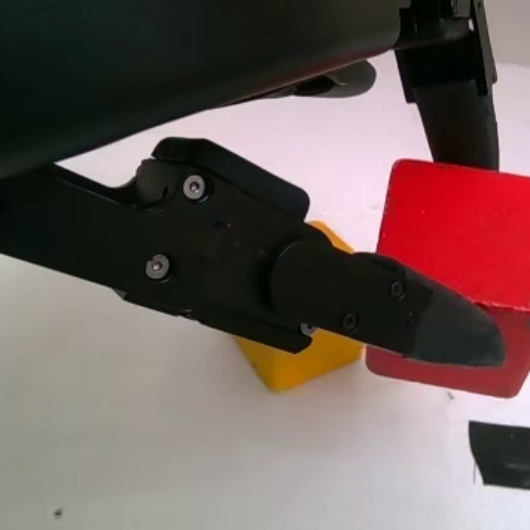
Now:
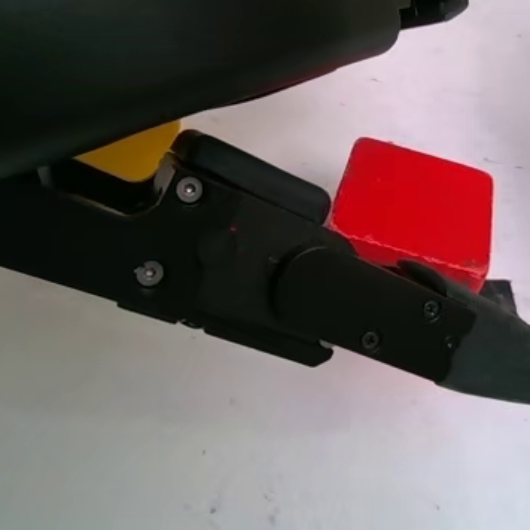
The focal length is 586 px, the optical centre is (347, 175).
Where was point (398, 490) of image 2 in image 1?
out of view
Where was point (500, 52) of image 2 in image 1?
out of view
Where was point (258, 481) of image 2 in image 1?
out of view
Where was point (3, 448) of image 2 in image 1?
out of view
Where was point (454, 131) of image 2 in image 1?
out of view
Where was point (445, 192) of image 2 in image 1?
moved
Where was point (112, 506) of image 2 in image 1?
out of view
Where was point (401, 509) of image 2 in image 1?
out of view
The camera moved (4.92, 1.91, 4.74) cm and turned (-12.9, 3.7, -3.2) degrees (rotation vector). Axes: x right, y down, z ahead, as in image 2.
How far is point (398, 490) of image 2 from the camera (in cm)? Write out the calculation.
Same point in image 1: out of view, so can't triangulate
Depth ≈ 15.3 cm
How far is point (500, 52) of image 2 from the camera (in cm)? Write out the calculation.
Same point in image 1: out of view, so can't triangulate
Depth ≈ 34.8 cm
